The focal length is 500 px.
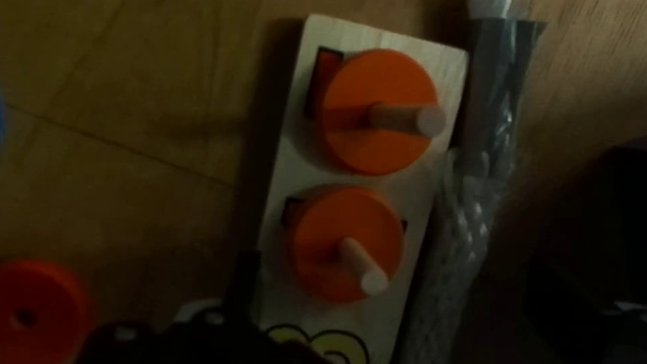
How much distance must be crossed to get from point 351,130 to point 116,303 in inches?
4.01

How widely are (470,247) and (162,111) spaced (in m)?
0.112

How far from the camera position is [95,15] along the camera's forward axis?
15.5cm

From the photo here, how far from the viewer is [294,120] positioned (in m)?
0.159

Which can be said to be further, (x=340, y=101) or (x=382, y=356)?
(x=382, y=356)

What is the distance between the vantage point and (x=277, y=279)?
6.48 inches

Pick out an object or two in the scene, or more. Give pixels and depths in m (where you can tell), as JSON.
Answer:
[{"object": "thick rope", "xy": [442, 296]}, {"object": "light wooden holder", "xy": [288, 154], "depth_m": 0.160}]

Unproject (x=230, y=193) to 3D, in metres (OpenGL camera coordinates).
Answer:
(-0.032, -0.004, -0.170)

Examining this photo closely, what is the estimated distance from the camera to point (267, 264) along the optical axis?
0.536 ft

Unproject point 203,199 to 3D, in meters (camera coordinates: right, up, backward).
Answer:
(-0.041, -0.006, -0.169)

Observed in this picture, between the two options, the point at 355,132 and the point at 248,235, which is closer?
the point at 355,132

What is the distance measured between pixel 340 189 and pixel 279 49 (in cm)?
5.1

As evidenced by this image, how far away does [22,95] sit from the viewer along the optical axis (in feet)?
0.510

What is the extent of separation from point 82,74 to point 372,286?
113 millimetres

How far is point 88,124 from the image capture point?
160 mm

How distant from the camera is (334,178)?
0.163 metres

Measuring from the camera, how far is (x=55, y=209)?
162 millimetres
